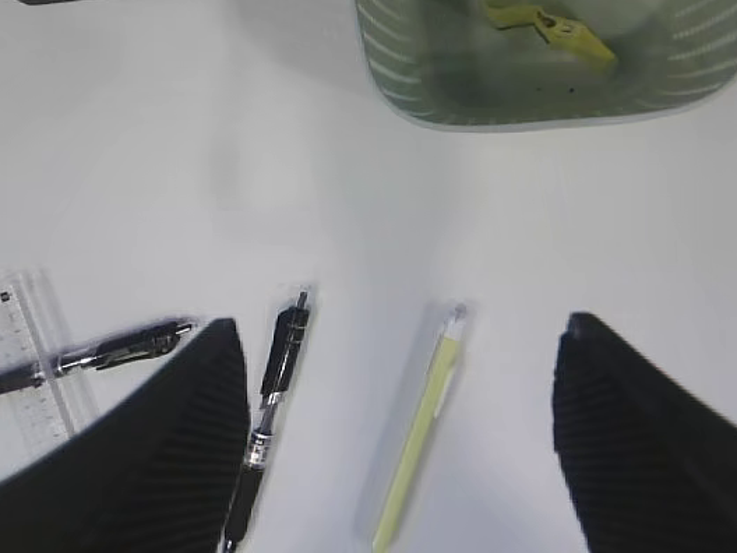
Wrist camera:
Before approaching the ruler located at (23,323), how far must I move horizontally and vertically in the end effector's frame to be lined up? 20.6 cm left, then 15.6 cm down
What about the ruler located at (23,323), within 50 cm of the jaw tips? Yes
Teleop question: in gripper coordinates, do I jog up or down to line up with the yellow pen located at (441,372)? Down
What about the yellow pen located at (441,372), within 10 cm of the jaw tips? No
